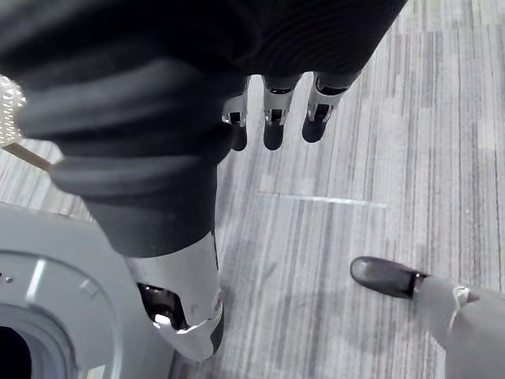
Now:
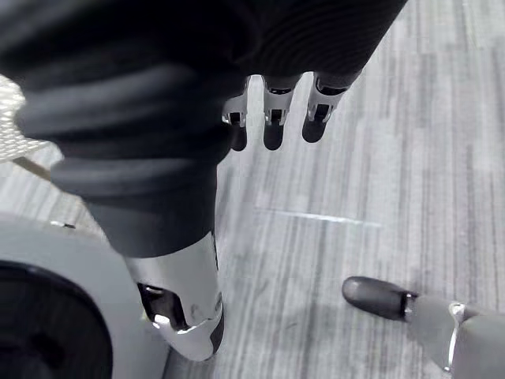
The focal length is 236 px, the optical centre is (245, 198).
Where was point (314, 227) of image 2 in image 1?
[320, 209]
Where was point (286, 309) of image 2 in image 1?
[294, 291]
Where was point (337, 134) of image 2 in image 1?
[342, 115]
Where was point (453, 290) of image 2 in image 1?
[458, 265]
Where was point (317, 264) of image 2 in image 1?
[324, 245]
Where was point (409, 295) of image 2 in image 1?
[417, 275]
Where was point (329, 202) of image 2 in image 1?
[335, 184]
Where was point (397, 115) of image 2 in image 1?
[403, 94]
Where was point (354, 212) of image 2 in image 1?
[361, 193]
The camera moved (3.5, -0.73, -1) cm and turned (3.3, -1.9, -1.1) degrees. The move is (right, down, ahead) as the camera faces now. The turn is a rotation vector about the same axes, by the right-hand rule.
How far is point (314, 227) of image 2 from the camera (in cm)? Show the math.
In image 1: (320, 209)
Lens distortion: small
Corrected for the turn = (320, 209) rotated by (-3.3, 1.9, 1.1) degrees = (329, 224)
Parallax in x = 329 − 314 = 15 px
Pixels from centre = 329 − 245 = 84 px
Depth = (focal length × move right − pixels from centre × move ahead) ÷ parallax = (236 × 3.5 − 84 × (-1)) ÷ 15 = (826 − (-84)) ÷ 15 = 910 ÷ 15 = 60.7 cm
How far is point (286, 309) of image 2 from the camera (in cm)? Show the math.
In image 1: (294, 291)
Lens distortion: small
Corrected for the turn = (294, 291) rotated by (-3.3, 1.9, 1.1) degrees = (302, 309)
Parallax in x = 302 − 286 = 16 px
Pixels from centre = 302 − 245 = 57 px
Depth = (focal length × move right − pixels from centre × move ahead) ÷ parallax = (236 × 3.5 − 57 × (-1)) ÷ 16 = (826 − (-57)) ÷ 16 = 883 ÷ 16 = 55.2 cm
